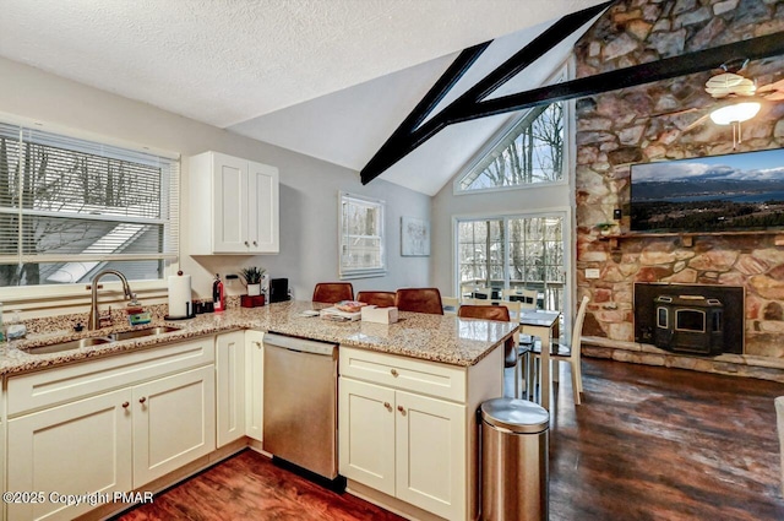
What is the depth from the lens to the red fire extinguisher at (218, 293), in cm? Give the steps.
Edge pixels: (218, 273), (219, 312)
True size parallel to the image plane ~ 31.2 cm
Size in the image = sqrt((219 - 218)**2 + (312 - 273)**2) = 39 px
Focal length ~ 360 px
Distance from the camera = focal length * true size / size in the image = 360 * 31.2 / 39 = 288.0 cm
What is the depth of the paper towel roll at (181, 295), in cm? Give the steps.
Edge pixels: (179, 271), (179, 318)
True size parallel to the image plane ~ 34.3 cm
Size in the image = 318 - 271 = 47 px
Distance from the camera = focal length * true size / size in the image = 360 * 34.3 / 47 = 262.7 cm
